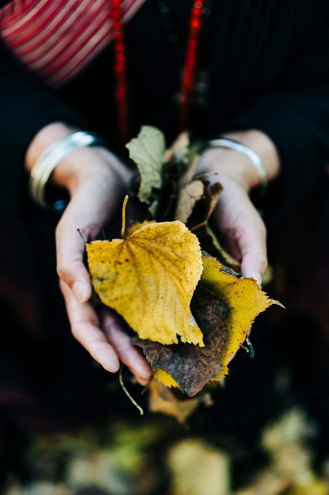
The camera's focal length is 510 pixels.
- the yellow autumn leaf @ 150,280_width (meters): 0.08
- the brown decaying leaf @ 193,356 est. width (meters): 0.05
- viewer distance to the silver bangle bracelet @ 52,162 (meters): 0.37
